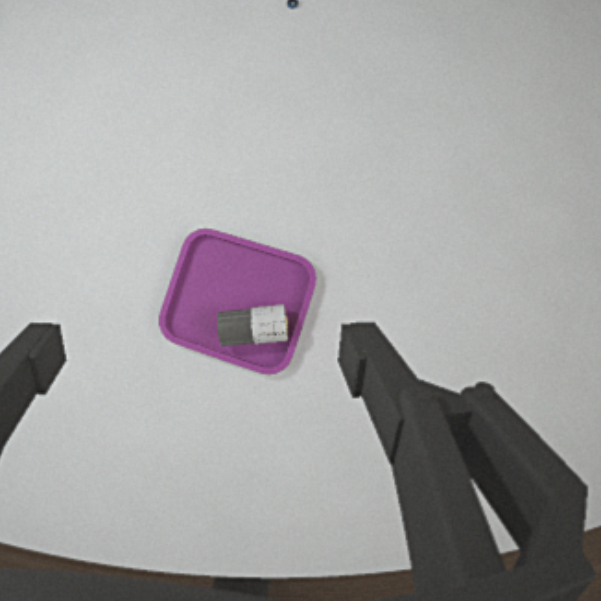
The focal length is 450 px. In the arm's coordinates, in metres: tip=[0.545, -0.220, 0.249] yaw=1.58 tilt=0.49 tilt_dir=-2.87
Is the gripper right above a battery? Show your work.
Battery: pixel (253, 325)
Going straight down, the gripper lands at: (267, 334)
Error right in the image: about -0.012 m
Error up in the image: about 0.008 m
Image right, in the arm's axes = (cos(yaw), sin(yaw)) = (cos(1.58), sin(1.58)) = (-0.009, 1.000)
Image up, in the arm's axes = (-sin(yaw), cos(yaw)) = (-1.000, -0.009)
Move = error right * image right + error up * image up = -0.012 * (-0.009, 1.000) + 0.008 * (-1.000, -0.009) = (-0.008, -0.012) m
New position = tip + move = (0.545, -0.220) + (-0.008, -0.012) = (0.537, -0.232) m
Length of the move = sqrt((-0.008)^2 + (-0.012)^2) = 0.014 m
Lined up (within 0.02 m)? 0.014 < 0.02, so yes
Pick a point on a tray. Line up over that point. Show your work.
Tray: pixel (235, 282)
Going straight down, the gripper lands at: (267, 334)
Error right in the image: about -0.033 m
Error up in the image: about 0.050 m
Image right, in the arm's axes = (cos(yaw), sin(yaw)) = (cos(1.58), sin(1.58)) = (-0.009, 1.000)
Image up, in the arm's axes = (-sin(yaw), cos(yaw)) = (-1.000, -0.009)
Move = error right * image right + error up * image up = -0.033 * (-0.009, 1.000) + 0.050 * (-1.000, -0.009) = (-0.050, -0.033) m
New position = tip + move = (0.545, -0.220) + (-0.050, -0.033) = (0.495, -0.253) m
Length of the move = sqrt((-0.050)^2 + (-0.033)^2) = 0.060 m
Lined up already (within 0.02 m)? 0.060 >= 0.02, so no
